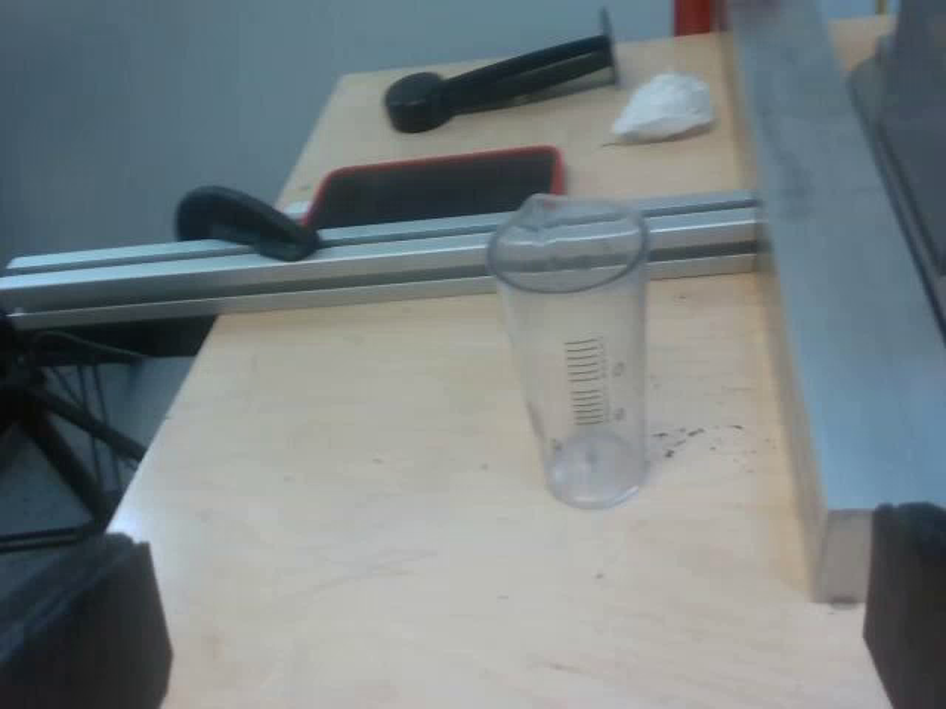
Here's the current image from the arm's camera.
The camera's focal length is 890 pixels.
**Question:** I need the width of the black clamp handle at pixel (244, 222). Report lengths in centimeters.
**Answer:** It measures about 2.6 centimeters.

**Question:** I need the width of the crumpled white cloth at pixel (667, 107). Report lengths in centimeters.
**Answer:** It measures about 3.7 centimeters.

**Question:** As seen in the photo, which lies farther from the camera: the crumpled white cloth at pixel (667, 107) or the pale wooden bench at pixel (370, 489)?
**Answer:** That would be the crumpled white cloth.

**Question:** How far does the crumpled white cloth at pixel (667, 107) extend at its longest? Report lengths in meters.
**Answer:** Looks like 0.052 meters.

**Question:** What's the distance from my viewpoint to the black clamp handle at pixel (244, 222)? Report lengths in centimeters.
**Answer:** Somewhere near 46.3 centimeters.

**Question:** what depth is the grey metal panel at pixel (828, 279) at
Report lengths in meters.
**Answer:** Its depth is about 0.345 meters.

